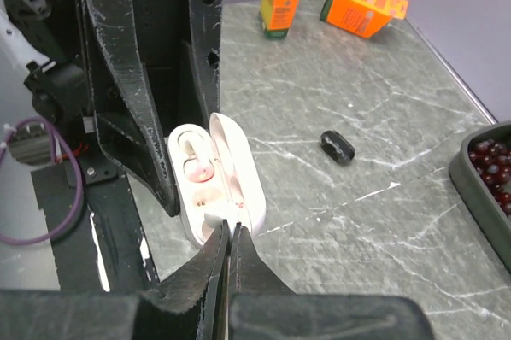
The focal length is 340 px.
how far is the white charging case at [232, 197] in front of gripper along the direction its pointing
0.023 metres
